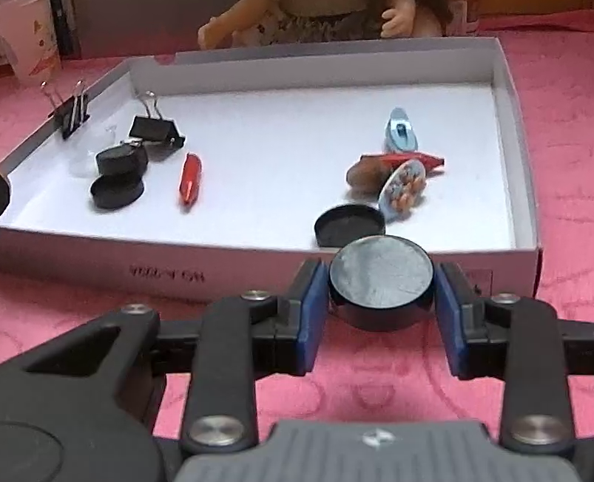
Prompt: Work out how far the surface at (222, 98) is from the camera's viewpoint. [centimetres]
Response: 41.6cm

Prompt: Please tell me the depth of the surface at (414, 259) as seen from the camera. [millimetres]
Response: 139mm

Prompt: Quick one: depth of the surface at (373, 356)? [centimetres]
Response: 20.9cm

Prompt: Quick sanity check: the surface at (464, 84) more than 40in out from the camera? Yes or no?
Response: no

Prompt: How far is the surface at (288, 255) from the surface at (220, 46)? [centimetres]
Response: 28.1cm

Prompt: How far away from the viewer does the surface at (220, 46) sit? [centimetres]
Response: 43.2cm

